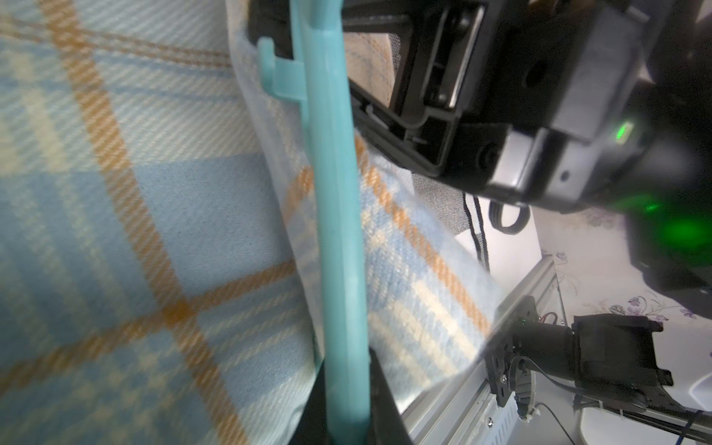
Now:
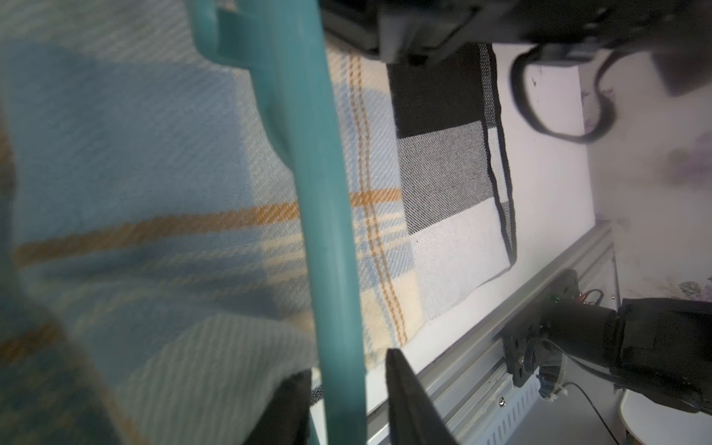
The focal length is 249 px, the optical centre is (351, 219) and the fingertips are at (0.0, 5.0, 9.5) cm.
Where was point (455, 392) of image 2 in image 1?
[451, 414]
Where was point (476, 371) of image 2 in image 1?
[466, 392]
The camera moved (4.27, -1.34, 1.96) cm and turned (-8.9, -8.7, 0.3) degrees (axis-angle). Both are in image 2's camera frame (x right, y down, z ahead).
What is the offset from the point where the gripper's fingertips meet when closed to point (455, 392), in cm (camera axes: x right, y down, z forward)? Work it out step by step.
In image 1: (451, 414)
Lens distortion: small
Without the rotation = (451, 414) rotated by (8.9, 8.7, -0.3) degrees = (486, 368)
Parallax in x = 486 − 455 = 31 px
Pixels from centre = 486 − 351 = 135 px
Depth = (focal length × move right − pixels from centre × move ahead) / parallax = (249 × 4.27 − 135 × 1.96) / 31 = (1063.23 − 264.6) / 31 = 798.63 / 31 = 25.8 cm
Right of the camera ≈ 10.8 cm
Down from the camera ≈ 16.8 cm
Offset = (right, down, depth) − fingertips = (10.8, 16.8, 25.8) − (0.0, 5.0, 9.5) = (10.8, 11.8, 16.3) cm
Would the fingertips close on that exact spot? no
